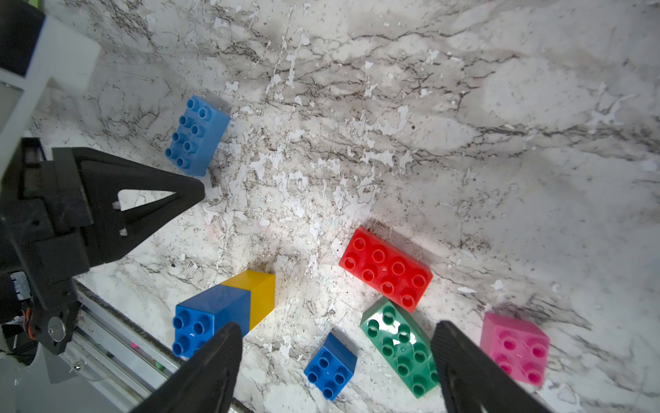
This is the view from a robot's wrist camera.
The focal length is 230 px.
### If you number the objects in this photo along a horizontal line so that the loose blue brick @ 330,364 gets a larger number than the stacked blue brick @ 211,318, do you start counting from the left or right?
Left

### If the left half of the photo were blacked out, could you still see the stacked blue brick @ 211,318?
No

